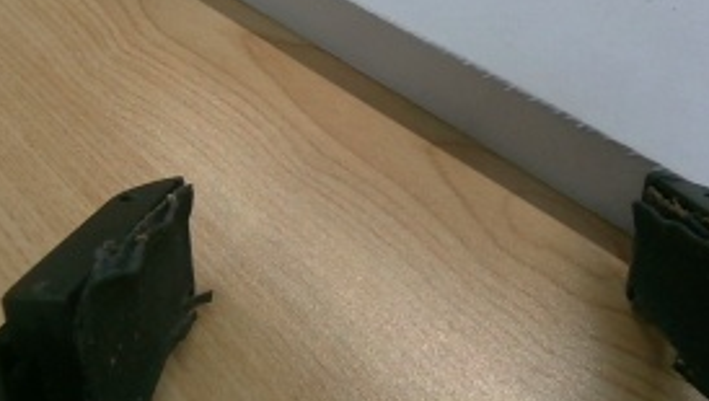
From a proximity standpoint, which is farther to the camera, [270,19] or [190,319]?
[270,19]

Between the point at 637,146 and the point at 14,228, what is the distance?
0.394ft

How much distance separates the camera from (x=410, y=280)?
0.106 m

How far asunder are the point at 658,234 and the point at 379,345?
4.8cm

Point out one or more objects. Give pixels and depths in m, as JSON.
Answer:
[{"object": "bare wooden table", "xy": [9, 86], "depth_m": 0.135}]

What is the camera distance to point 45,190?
0.119 meters

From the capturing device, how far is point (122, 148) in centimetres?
12.4

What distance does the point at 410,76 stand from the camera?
0.400 feet

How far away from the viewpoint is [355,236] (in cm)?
11.1

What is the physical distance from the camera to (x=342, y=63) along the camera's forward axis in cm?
13.6

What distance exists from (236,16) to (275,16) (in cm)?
1.1

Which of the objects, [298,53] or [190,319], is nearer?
[190,319]

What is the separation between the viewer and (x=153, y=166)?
12.1 centimetres

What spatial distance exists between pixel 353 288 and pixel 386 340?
11mm

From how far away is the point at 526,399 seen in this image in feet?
0.308

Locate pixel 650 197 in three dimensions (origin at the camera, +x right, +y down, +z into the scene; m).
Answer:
(0.043, 0.000, 0.082)

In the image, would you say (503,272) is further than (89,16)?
No

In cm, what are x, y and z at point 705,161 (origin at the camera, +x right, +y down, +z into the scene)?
(6.0, -0.7, 9.5)
